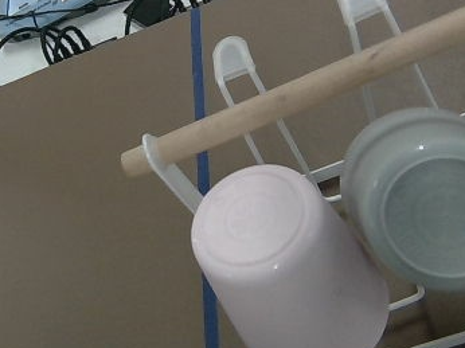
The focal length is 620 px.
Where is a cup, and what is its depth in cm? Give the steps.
Position in the image: (299, 289)
Opposite edges: (226, 312), (351, 233)
Span in the image = √((351 - 226)² + (312 - 233)²) = 148 px
Physical span ≈ 6.2 cm
Distance = focal length · physical span / span in the image = 620 · 6.2 / 148 = 26.0 cm
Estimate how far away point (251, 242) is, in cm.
24.4
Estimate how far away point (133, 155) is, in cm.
28.1
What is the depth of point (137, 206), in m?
0.50
